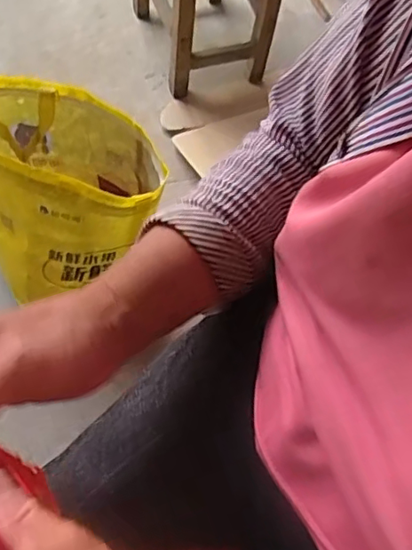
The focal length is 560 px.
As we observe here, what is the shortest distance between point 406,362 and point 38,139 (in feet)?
2.243

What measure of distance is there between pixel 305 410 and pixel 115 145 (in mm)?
570

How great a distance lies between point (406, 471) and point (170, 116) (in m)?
0.891

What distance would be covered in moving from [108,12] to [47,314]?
103.0 cm

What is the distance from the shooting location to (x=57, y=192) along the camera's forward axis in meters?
0.680

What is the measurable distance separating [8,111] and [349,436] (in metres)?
0.673

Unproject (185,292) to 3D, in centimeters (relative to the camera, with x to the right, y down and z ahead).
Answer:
(-1.5, 1.3, 37.4)

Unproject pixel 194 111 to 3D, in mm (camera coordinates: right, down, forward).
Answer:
(-27, -301, 1092)

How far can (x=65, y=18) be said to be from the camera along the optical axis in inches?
46.56

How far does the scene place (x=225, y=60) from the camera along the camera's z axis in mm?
1065

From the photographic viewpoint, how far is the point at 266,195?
15.53 inches

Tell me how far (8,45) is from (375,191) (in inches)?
41.42

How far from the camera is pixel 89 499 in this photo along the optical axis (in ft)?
1.307

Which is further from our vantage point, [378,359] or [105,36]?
[105,36]

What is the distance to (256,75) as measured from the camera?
1.113 meters

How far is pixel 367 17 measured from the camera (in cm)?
32.7

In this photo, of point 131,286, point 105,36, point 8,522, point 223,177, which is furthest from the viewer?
point 105,36

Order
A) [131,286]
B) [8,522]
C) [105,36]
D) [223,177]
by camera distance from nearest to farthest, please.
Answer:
[8,522], [131,286], [223,177], [105,36]

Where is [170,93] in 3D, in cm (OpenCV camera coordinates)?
(-7.2, -34.2, 111.4)

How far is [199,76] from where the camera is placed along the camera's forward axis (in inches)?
43.96

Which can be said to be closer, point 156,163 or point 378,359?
point 378,359

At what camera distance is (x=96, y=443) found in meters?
0.433
